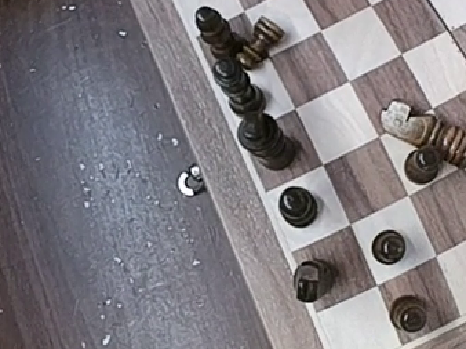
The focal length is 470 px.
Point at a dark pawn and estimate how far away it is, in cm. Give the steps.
Location: (299, 208)
Opposite edges: (284, 220), (311, 193)
Size in pixels = √((311 − 284)² + (220 − 193)²) = 38 px
Real size ≈ 1.6 cm
Depth = focal length × real size / size in pixels = 470 × 1.6 / 38 = 19.8 cm
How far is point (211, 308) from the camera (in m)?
0.236
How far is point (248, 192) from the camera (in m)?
0.220
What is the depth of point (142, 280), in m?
0.252
